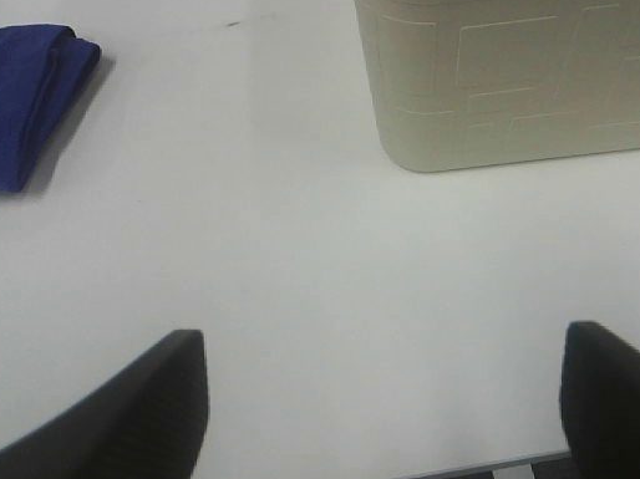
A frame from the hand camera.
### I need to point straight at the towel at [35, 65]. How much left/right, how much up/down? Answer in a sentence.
In the plane normal to the approach direction, the tool must move to align with the towel at [35, 65] by 21.4 centimetres to the left and 1.4 centimetres up.

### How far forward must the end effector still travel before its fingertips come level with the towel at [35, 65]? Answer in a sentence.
The forward offset of the towel at [35, 65] from the gripper's fingertips along the gripper's pointing direction is 31.3 centimetres.

